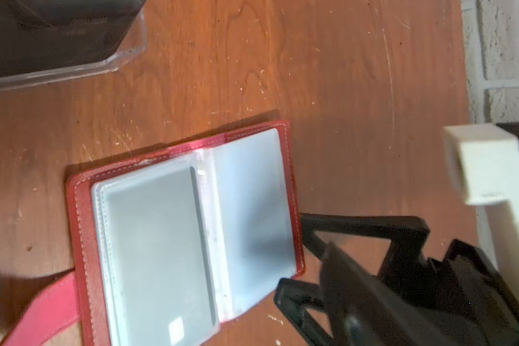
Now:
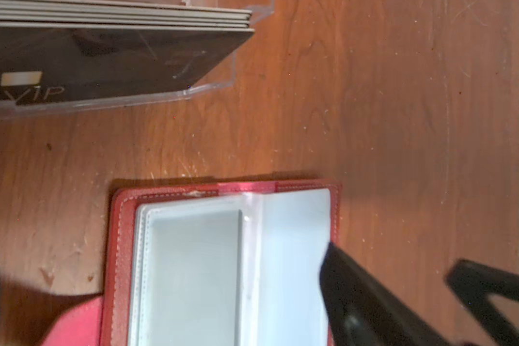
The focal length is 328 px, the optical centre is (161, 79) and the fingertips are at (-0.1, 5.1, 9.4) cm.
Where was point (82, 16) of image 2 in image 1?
out of view
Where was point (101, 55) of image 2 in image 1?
out of view
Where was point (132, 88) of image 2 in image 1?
[45, 63]
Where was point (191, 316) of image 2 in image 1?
[160, 268]
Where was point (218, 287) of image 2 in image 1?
[182, 237]
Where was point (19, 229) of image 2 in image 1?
out of view
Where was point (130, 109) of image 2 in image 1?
[54, 86]
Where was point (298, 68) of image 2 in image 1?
[228, 33]
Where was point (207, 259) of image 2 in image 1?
[166, 216]
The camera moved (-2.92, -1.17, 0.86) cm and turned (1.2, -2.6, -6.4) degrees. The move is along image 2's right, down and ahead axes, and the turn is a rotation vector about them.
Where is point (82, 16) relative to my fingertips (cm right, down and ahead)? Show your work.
In image 1: out of view, so can't triangulate
Depth by eye ≈ 8.3 cm
Right of the camera = (x - centre x) × depth / focal length = (82 - 161) × 8.3 / 328 = -2.0 cm
Down from the camera = (y - centre y) × depth / focal length = (16 - 79) × 8.3 / 328 = -1.6 cm
Offset = (right, down, depth) - fingertips = (-2.0, -1.6, 8.3) - (-0.1, 5.1, 9.4) = (-1.9, -6.7, -1.1) cm
Is that point where the fingertips would close? no
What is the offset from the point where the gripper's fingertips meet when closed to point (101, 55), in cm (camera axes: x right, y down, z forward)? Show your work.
In image 1: out of view, so can't triangulate
Depth by eye ≈ 9.9 cm
Right of the camera = (x - centre x) × depth / focal length = (101 - 161) × 9.9 / 328 = -1.8 cm
Down from the camera = (y - centre y) × depth / focal length = (55 - 79) × 9.9 / 328 = -0.7 cm
Offset = (right, down, depth) - fingertips = (-1.8, -0.7, 9.9) - (-0.1, 5.1, 9.4) = (-1.7, -5.8, 0.5) cm
Is that point where the fingertips would close? no
